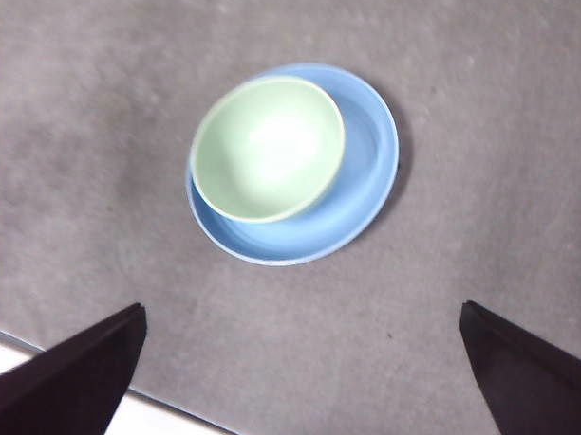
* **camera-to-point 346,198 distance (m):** 0.379
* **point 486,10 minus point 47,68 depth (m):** -0.159
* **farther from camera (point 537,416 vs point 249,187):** point 249,187
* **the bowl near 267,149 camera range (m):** 0.417
